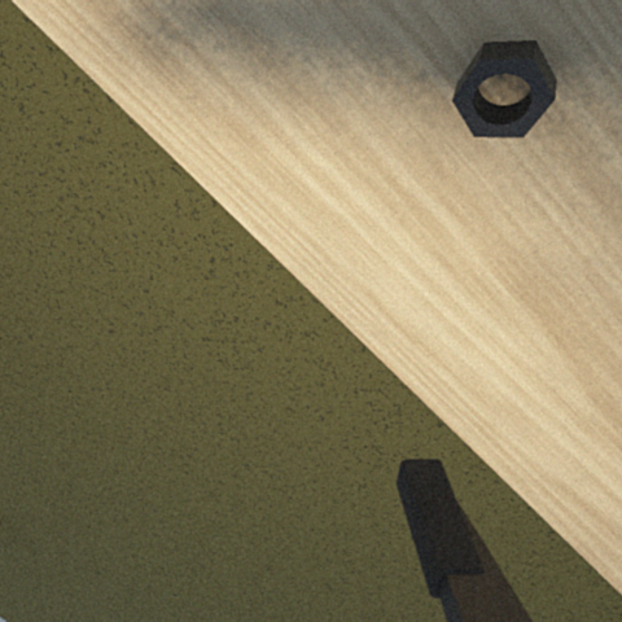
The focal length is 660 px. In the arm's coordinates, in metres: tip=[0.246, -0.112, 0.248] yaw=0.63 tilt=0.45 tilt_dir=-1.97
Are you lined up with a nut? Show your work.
Nut: pixel (517, 113)
Spot straight below the gripper: (386, 35)
Gap right in the image ≈ 0.058 m
Gap up in the image ≈ -0.017 m
Image right, in the arm's axes = (cos(yaw), sin(yaw)) = (cos(0.63), sin(0.63)) = (0.808, 0.589)
Image up, in the arm's axes = (-sin(yaw), cos(yaw)) = (-0.589, 0.808)
Move = gap right * image right + gap up * image up = 0.058 * (0.808, 0.589) + (-0.017) * (-0.589, 0.808) = (0.057, 0.020) m
New position = tip + move = (0.246, -0.112) + (0.057, 0.020) = (0.303, -0.092) m
Length of the move = sqrt(0.057^2 + 0.020^2) = 0.060 m
Lined up (within 0.02 m)? 0.060 >= 0.02, so no
